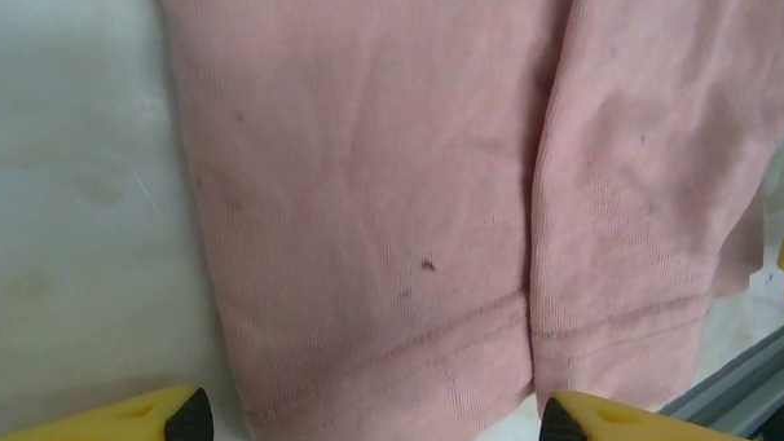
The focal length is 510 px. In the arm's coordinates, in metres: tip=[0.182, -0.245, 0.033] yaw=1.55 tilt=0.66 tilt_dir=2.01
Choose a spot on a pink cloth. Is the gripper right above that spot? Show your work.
Pink cloth: at (481, 136)
Spot straight below the gripper: (329, 377)
Offset right in the picture ~ 0.045 m
Offset up in the picture ~ 0.050 m
Picture right, in the arm's axes = (cos(yaw), sin(yaw)) = (cos(1.55), sin(1.55)) = (0.021, 1.000)
Picture up, in the arm's axes = (-sin(yaw), cos(yaw)) = (-1.000, 0.021)
Move = offset right * picture right + offset up * picture up = 0.045 * (0.021, 1.000) + 0.050 * (-1.000, 0.021) = (-0.049, 0.046) m
Target = tip + move = (0.182, -0.245) + (-0.049, 0.046) = (0.133, -0.199) m
Length of the move = sqrt((-0.049)**2 + 0.046**2) = 0.067 m
Lined up (within 0.02 m)? 0.067 >= 0.02, so no
